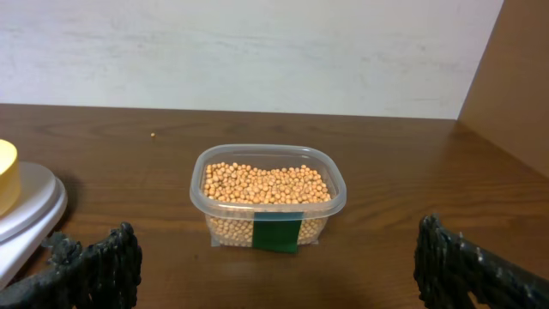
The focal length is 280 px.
Could you estimate how far the white scale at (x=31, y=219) is from the camera?
Options: 26.7 centimetres | 215.2 centimetres | 53.6 centimetres | 107.4 centimetres
-> 26.7 centimetres
Right or left: which way to slide the gripper toward the white scale?
Options: right | left
-> left
